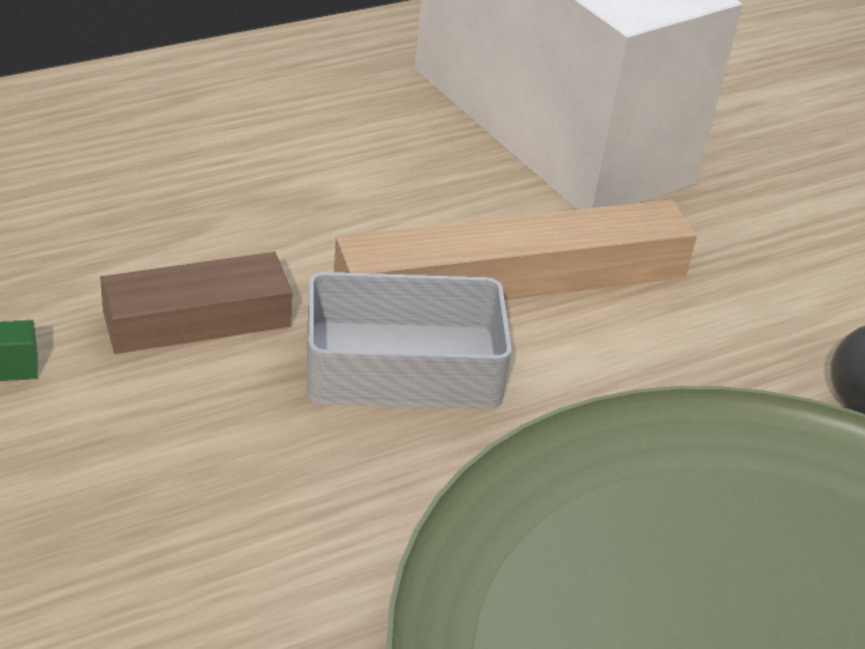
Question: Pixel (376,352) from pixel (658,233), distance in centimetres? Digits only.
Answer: 16

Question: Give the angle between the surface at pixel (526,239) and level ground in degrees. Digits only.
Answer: 0

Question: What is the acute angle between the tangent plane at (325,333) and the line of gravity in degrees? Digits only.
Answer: 90

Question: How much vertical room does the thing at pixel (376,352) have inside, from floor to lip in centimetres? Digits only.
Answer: 3

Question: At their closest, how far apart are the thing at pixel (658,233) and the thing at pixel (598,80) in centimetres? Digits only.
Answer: 2

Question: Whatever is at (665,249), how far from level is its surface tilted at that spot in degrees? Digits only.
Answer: 90

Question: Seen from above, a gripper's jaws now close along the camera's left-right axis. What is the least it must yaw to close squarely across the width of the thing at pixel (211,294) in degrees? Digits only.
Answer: 66

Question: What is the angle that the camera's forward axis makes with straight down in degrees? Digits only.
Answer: 49

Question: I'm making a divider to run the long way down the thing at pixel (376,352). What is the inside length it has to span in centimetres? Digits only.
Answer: 8

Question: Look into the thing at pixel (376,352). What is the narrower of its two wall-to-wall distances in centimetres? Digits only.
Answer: 5

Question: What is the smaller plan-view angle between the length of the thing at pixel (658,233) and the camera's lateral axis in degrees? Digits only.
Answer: 17

